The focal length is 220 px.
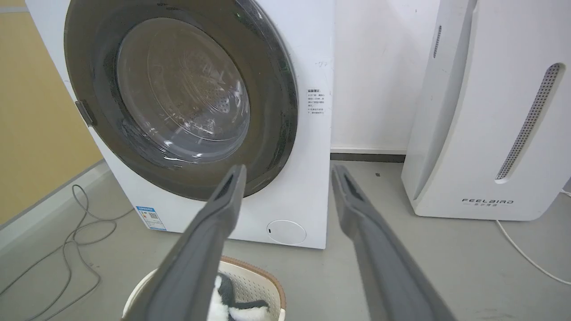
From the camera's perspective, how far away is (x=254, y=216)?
60.5 centimetres

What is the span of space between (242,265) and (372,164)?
29.73 inches

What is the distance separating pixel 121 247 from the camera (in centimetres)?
72.6

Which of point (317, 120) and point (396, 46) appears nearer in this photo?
point (317, 120)

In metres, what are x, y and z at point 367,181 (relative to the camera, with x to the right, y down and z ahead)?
(0.345, 0.100, 0.917)

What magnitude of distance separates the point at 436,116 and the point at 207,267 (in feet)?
2.243

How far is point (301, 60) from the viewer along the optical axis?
1.198 feet

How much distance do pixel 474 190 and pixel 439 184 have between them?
0.334 ft

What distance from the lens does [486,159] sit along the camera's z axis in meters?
0.558

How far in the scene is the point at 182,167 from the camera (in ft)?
1.740

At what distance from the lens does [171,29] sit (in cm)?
39.3

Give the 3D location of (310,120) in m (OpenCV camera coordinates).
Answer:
(0.049, -0.072, 0.419)

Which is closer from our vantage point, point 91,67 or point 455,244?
point 91,67

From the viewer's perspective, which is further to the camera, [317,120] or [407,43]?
[407,43]

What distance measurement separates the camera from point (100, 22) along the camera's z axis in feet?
1.213

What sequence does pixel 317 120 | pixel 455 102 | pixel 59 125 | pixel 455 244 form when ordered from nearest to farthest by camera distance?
1. pixel 317 120
2. pixel 455 102
3. pixel 455 244
4. pixel 59 125

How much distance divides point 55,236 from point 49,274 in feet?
0.662

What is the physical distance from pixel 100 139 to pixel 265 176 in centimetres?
45.0

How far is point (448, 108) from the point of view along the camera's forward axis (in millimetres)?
545

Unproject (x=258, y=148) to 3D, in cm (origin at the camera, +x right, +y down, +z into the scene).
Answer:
(-5.4, -1.9, 44.7)

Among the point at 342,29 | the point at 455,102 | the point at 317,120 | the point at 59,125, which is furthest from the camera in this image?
the point at 59,125

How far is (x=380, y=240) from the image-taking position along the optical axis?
0.231 feet

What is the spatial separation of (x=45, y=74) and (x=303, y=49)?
3.714ft
